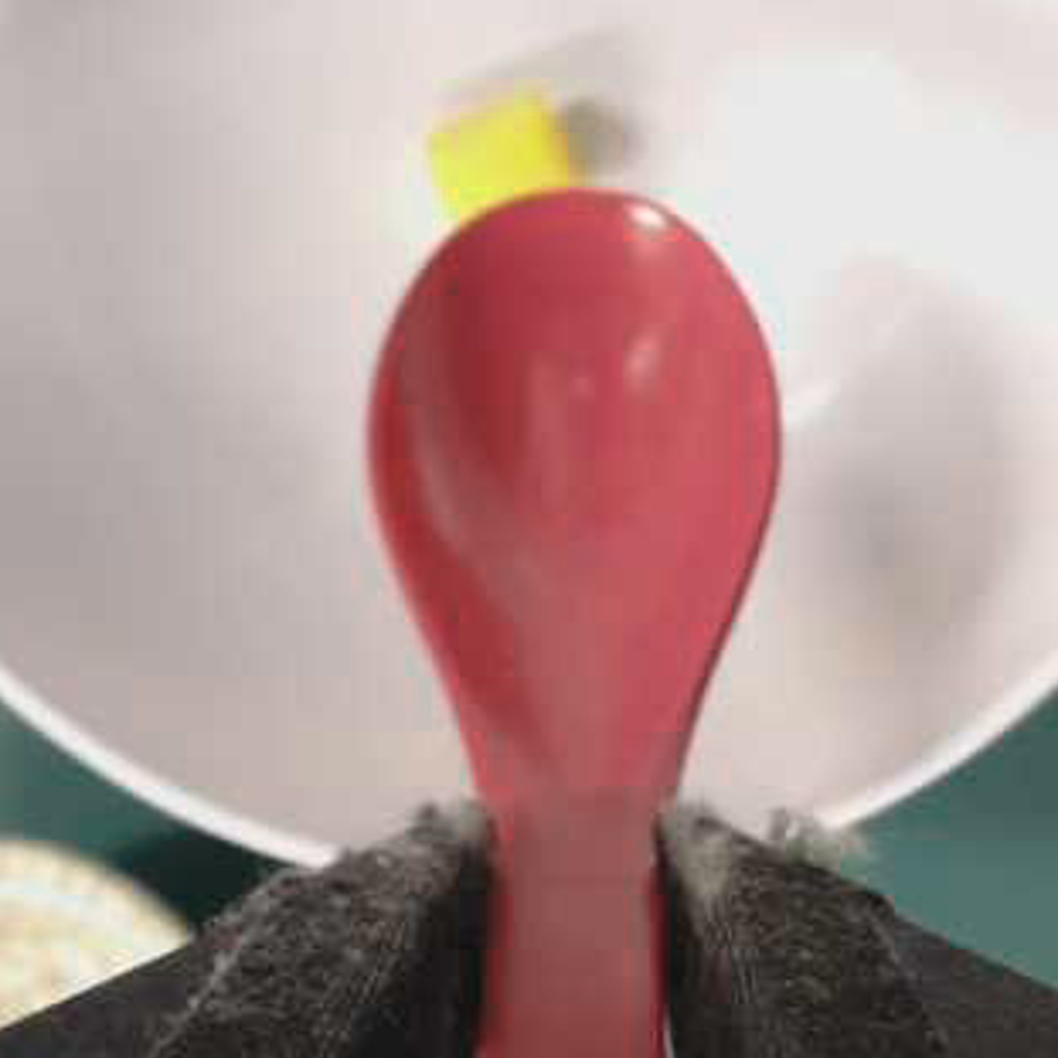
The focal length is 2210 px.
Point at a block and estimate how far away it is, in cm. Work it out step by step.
Position in the image: (498, 144)
Edge pixels: (434, 178), (568, 127)
Apparent size = √((568 − 434)² + (178 − 127)²) = 143 px
True size ≈ 1.5 cm
Distance = focal length × true size ÷ apparent size = 2210 × 1.5 ÷ 143 = 23.2 cm
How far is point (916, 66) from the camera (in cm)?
24.0
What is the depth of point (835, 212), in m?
0.246
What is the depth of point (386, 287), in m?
0.248
